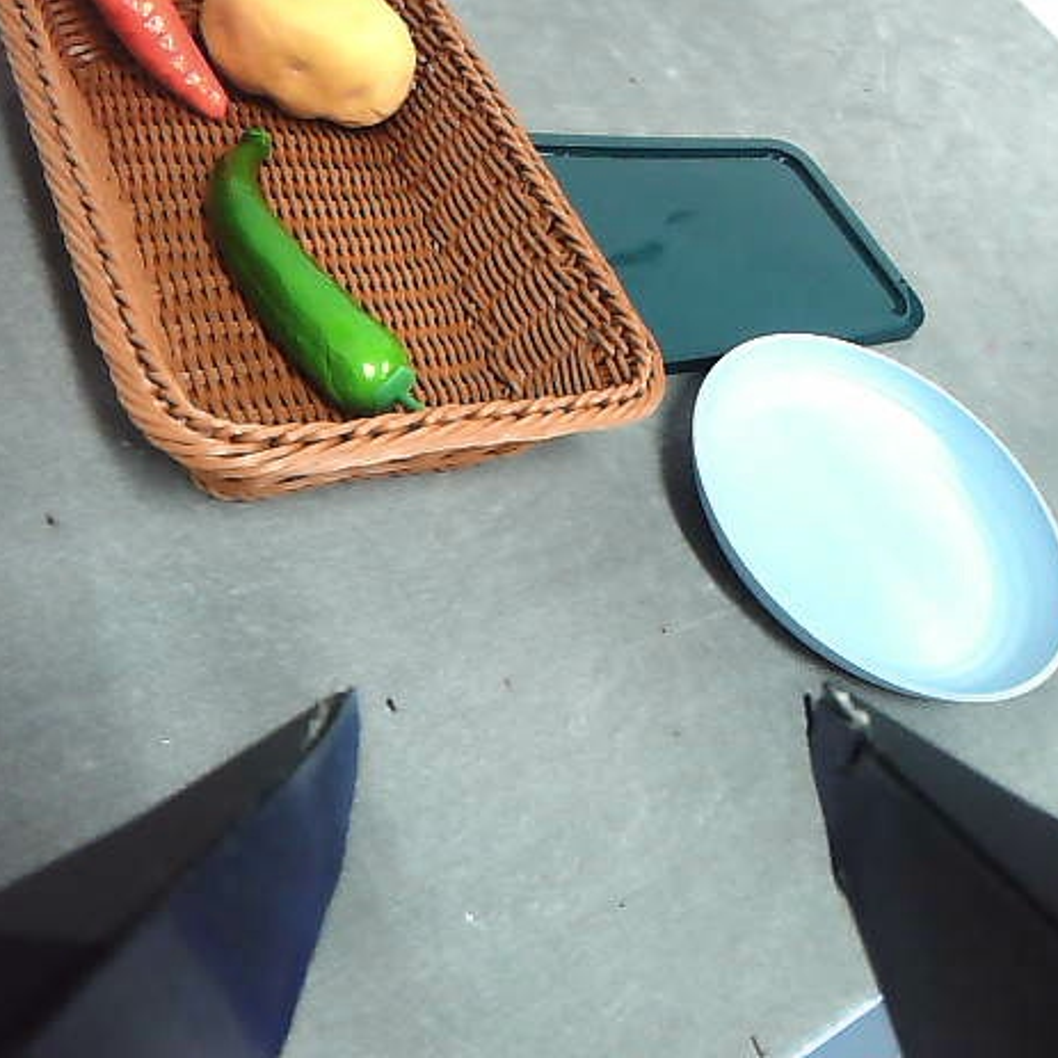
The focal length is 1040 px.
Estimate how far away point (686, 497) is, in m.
0.46
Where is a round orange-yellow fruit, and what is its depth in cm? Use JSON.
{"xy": [309, 37], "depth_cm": 43.7}
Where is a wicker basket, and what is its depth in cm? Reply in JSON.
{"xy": [332, 202], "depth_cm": 45.5}
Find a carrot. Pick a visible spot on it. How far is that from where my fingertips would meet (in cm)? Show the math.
Where the fingertips would meet: at (587, 720), depth ≈ 13.3 cm
Carrot: at (149, 30), depth ≈ 42.4 cm
Ahead = object depth − fingertip depth = 42.4 − 13.3 = 29.1 cm
Right of the fingertips ≈ -17.8 cm
Down from the fingertips ≈ -22.2 cm
Straight-line distance = √(ahead² + right² + down²) = √(29.1² + (-17.8)² + (-22.2)²) = 40.7 cm
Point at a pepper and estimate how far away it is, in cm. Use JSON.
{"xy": [302, 282], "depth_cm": 37.7}
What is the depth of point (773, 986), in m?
0.34
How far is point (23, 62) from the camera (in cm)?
35.8
